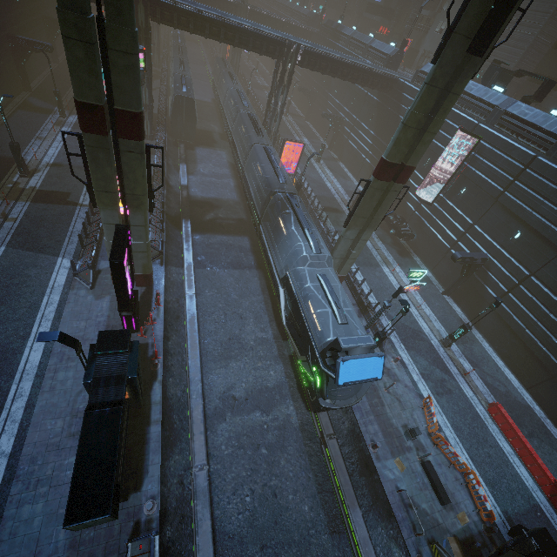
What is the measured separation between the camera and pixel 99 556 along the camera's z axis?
9.59m

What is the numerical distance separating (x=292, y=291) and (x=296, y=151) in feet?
100

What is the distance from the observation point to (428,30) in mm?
43875

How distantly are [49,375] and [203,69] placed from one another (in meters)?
70.9

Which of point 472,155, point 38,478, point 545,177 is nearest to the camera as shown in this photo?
point 38,478

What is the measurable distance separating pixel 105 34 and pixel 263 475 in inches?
728

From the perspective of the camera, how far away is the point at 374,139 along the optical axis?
3559cm

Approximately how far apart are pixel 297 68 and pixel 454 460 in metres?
67.9

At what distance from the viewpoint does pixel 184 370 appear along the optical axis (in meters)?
15.7

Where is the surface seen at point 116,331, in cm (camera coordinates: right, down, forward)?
(-649, 211, 1114)

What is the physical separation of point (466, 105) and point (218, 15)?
75.5ft

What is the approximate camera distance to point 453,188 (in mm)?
25766

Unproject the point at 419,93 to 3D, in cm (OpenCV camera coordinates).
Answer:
(667, -872, 1313)

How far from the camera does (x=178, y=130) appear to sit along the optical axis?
1253 inches

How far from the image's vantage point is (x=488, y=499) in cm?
1445

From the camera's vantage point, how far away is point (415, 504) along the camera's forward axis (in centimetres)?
1336

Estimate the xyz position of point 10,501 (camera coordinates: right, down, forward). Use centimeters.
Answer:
(-954, 793, 989)

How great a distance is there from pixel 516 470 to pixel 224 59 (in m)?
58.6

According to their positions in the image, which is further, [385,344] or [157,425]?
[385,344]

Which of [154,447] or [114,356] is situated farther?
[154,447]

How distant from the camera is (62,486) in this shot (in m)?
10.5

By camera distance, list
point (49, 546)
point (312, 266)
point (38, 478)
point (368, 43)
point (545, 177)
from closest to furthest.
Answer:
point (49, 546), point (38, 478), point (312, 266), point (545, 177), point (368, 43)

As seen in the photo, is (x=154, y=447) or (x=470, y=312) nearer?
(x=154, y=447)
